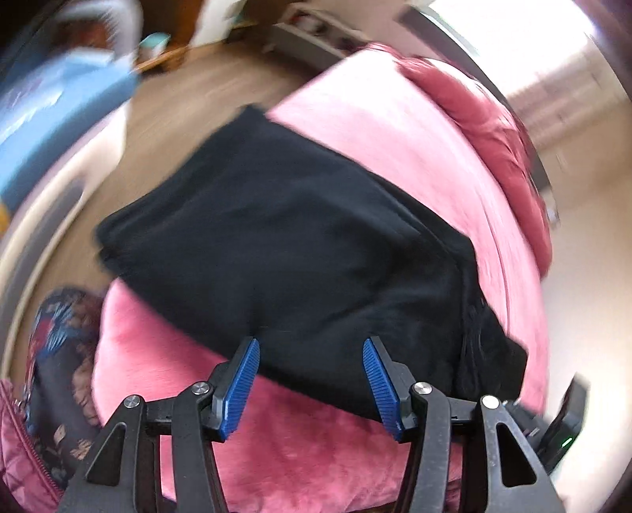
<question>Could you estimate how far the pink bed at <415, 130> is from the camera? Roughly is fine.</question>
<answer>415 millimetres.</answer>
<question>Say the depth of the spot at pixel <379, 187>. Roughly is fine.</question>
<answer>240 millimetres.</answer>
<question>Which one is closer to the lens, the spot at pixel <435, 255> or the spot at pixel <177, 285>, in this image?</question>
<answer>The spot at pixel <177, 285>.</answer>
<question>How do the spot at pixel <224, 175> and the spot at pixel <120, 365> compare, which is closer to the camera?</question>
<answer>The spot at pixel <120, 365>.</answer>
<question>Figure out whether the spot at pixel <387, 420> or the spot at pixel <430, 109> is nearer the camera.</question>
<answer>The spot at pixel <387, 420>.</answer>
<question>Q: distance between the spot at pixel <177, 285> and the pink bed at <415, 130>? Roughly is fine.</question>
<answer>521 millimetres.</answer>
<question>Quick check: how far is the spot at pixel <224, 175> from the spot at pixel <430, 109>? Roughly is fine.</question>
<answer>837 millimetres.</answer>
